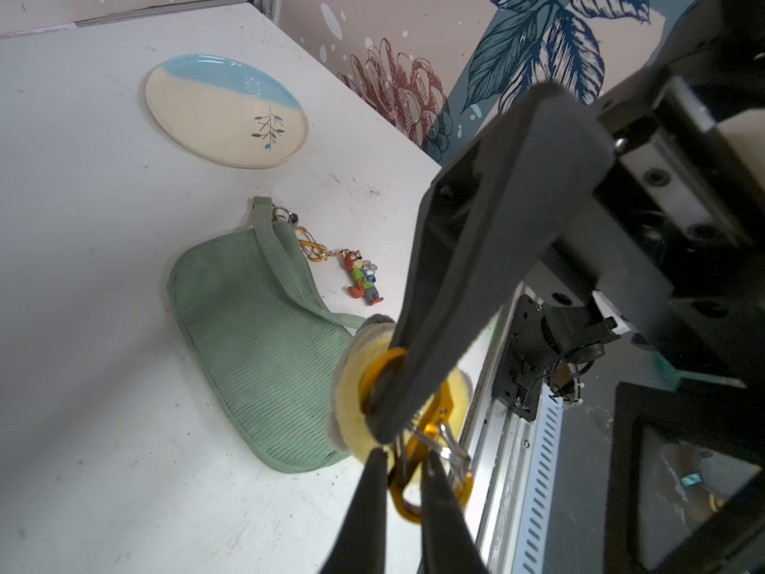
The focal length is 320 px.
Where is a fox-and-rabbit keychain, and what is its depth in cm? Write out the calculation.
Location: (359, 268)
Opposite edges: (278, 206), (378, 294)
Apparent size = √((378 - 278)² + (294 - 206)²) = 133 px
True size ≈ 17.7 cm
Depth = focal length · true size / apparent size = 320 · 17.7 / 133 = 42.6 cm
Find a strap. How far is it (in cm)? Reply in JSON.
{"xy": [299, 292], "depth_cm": 36.0}
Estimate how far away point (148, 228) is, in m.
0.349
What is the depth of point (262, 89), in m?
0.516
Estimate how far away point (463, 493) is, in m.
0.097
